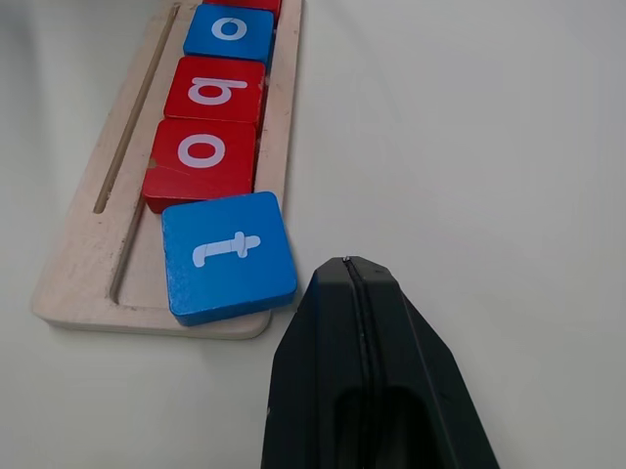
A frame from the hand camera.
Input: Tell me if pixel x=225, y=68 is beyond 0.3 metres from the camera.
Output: no
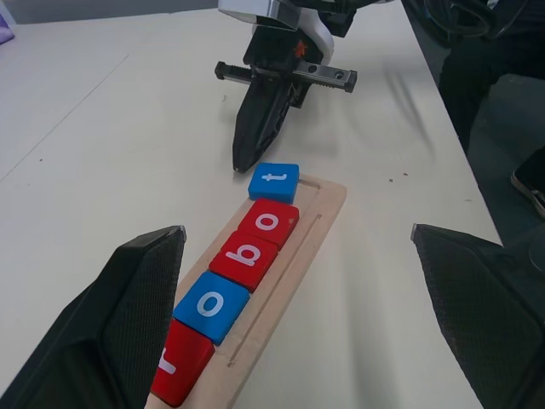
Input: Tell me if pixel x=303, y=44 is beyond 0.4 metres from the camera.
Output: no
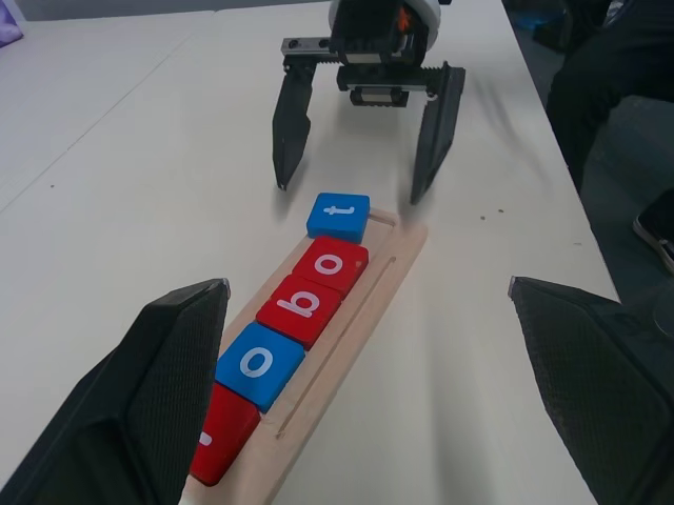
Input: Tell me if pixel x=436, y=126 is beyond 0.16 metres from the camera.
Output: yes
